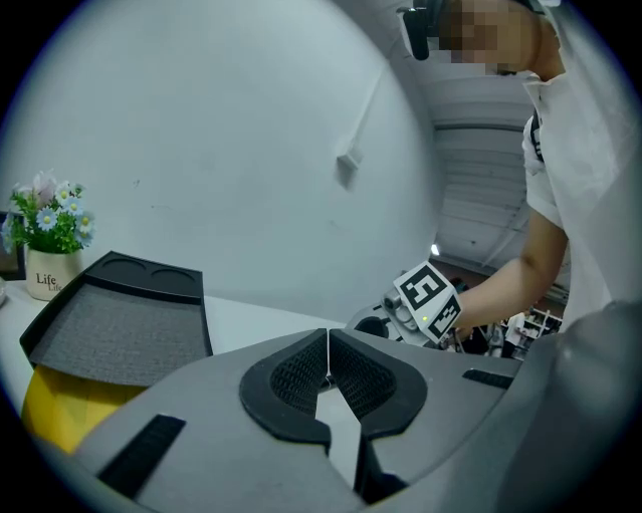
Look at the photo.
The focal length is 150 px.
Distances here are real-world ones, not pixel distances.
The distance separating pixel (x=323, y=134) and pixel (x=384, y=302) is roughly 53 centimeters.
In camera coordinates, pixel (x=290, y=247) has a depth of 48 centimeters.
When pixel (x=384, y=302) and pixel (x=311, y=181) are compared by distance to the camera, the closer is pixel (x=384, y=302).
